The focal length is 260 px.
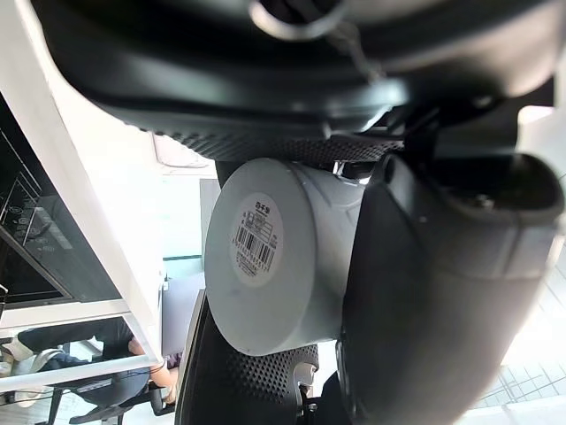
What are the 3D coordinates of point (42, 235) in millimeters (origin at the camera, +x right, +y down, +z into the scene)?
(-399, 14, 412)

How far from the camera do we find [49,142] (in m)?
0.271

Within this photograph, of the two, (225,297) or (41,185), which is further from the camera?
(41,185)

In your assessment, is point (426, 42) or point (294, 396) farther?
point (294, 396)

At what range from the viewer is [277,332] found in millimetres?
72

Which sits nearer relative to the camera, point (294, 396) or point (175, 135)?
point (175, 135)

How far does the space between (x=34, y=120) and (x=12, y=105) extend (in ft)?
0.068

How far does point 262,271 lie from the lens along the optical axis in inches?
3.09

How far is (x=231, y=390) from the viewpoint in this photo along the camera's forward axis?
0.106 meters

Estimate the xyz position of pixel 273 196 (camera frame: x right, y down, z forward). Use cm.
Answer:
(-0.6, -0.9, 7.7)

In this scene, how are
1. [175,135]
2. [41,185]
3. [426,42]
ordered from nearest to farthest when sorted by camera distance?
[426,42]
[175,135]
[41,185]

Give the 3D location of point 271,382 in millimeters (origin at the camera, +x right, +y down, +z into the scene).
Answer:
(-10, 65, 110)

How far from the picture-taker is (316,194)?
0.071m

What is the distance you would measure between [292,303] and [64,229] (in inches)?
19.69

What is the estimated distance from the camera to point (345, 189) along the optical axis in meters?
0.079

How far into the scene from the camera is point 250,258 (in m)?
0.083

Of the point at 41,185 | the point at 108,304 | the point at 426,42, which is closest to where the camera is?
the point at 426,42

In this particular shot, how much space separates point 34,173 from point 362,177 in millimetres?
412

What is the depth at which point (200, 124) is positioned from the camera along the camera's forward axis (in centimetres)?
5.4

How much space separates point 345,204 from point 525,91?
0.043m

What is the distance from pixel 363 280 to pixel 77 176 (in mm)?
381

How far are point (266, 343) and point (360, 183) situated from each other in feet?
0.193

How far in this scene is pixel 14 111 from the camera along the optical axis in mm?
235
